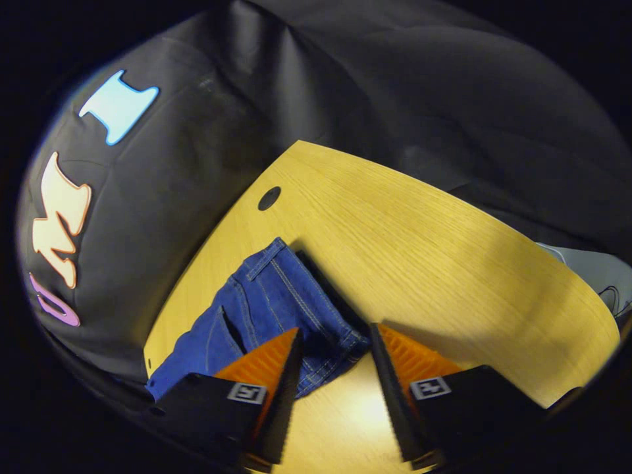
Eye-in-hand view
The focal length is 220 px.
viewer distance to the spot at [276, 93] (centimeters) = 37.1
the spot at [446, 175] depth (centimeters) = 54.9
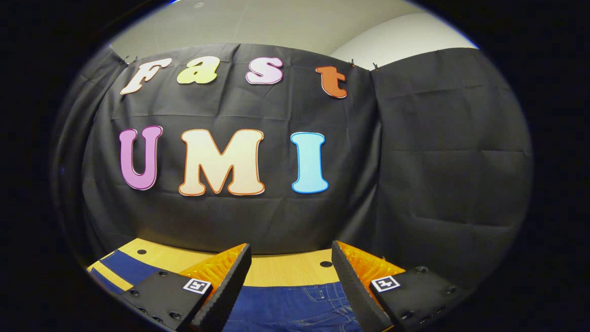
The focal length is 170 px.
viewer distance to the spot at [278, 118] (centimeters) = 65.8
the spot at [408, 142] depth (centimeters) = 70.4
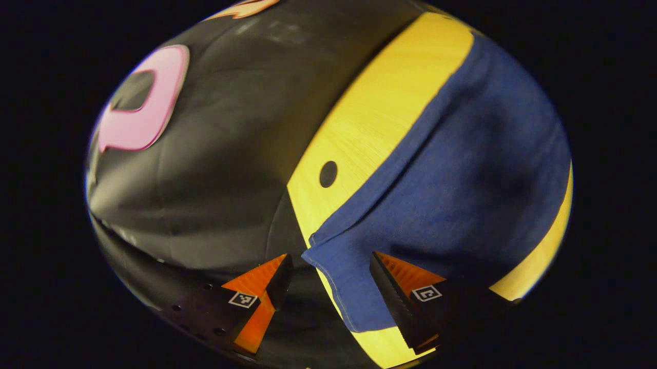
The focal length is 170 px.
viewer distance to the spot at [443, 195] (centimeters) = 12.0
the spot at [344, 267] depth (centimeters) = 18.7
